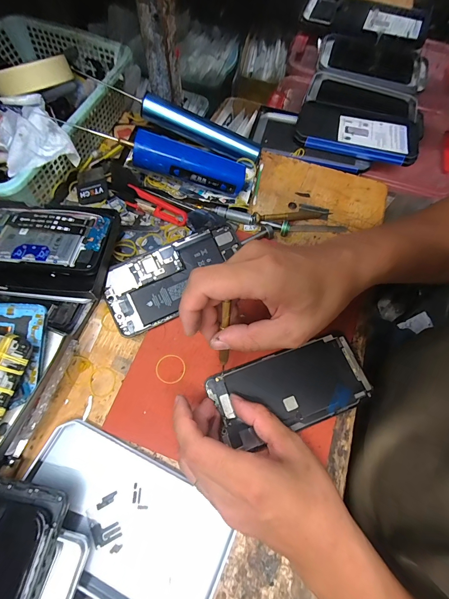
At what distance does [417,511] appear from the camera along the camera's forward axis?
27.6 cm

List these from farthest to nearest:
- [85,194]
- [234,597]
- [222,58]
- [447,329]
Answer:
1. [222,58]
2. [85,194]
3. [447,329]
4. [234,597]

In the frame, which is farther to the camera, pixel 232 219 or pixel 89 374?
pixel 232 219

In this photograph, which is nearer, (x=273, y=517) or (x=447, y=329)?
(x=273, y=517)

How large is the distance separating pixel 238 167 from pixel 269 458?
31.2 centimetres

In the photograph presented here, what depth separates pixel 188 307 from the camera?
19.4 cm

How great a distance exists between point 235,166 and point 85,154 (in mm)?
195

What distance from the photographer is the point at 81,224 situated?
0.306 m

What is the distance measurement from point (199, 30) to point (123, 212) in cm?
61.6

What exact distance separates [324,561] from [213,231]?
29.9cm

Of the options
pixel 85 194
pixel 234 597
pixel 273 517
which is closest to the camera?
pixel 273 517

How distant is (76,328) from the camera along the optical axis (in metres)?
0.305

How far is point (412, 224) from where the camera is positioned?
259 mm

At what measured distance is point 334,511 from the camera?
0.207 meters

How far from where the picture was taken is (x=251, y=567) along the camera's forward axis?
238 millimetres

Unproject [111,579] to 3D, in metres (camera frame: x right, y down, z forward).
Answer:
(-0.089, 0.221, 0.231)

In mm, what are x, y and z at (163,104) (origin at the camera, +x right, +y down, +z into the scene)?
(-73, -234, 350)

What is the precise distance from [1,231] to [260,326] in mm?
279

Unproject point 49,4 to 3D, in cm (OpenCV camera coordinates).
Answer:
(-32.9, -55.6, 55.1)

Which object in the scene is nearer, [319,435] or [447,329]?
[319,435]

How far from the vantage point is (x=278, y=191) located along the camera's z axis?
39.2 cm

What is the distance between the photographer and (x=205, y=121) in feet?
1.187

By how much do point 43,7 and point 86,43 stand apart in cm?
32.0
